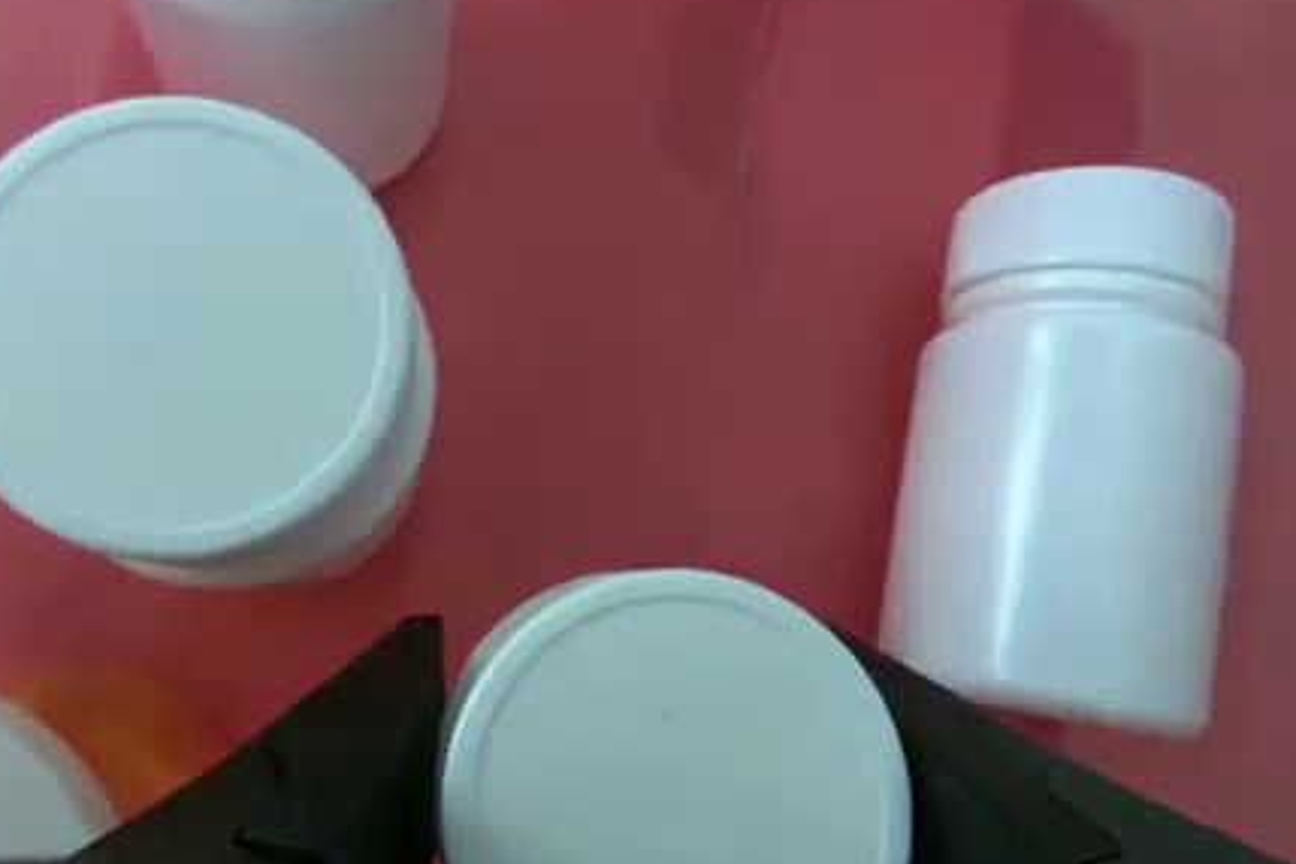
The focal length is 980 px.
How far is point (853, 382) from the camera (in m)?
0.16
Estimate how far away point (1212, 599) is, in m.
0.12
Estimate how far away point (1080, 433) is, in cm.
11.9
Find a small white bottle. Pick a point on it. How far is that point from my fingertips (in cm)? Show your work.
Where the fingertips would meet: at (638, 678), depth ~ 11.0 cm
Small white bottle: at (1055, 593), depth ~ 11.6 cm
Forward = object depth - fingertip depth = 11.6 - 11.0 = 0.6 cm
Right of the fingertips ~ 5.0 cm
Down from the fingertips ~ -0.9 cm
Distance = sqrt(forward**2 + right**2 + down**2) = sqrt(0.6**2 + 5.0**2 + (-0.9)**2) = 5.1 cm
